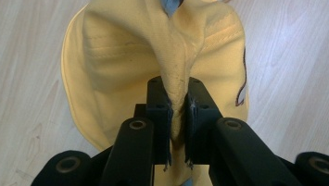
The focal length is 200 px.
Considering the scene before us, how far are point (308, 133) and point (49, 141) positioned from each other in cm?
36.4

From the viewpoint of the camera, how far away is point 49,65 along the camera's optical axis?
303 millimetres

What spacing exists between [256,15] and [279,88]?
103mm

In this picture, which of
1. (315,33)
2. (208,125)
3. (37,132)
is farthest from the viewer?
(37,132)

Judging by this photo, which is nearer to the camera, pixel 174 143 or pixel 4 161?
pixel 174 143

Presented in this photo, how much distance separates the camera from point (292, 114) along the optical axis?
10.63 inches

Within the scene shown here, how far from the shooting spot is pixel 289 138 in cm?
27.0

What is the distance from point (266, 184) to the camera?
0.049 m

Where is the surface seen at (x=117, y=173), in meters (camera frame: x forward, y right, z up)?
(0.052, -0.012, -0.021)

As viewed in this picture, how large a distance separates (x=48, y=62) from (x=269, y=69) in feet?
1.056

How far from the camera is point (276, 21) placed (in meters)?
0.273

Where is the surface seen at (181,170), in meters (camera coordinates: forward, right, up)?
(0.097, 0.008, -0.037)

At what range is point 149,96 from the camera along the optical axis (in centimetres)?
8.9

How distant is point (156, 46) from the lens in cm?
8.9

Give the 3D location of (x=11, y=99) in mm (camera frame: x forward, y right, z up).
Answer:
(308, -245, -10)

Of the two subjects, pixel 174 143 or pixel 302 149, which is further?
pixel 302 149

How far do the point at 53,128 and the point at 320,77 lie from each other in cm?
38.1

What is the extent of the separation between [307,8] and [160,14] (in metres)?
0.272

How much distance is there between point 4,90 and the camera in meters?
0.309

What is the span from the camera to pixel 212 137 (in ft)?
0.260

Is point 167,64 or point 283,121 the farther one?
point 283,121

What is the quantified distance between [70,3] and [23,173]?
27.7 centimetres

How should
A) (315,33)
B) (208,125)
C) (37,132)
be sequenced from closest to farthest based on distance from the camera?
(208,125) → (315,33) → (37,132)
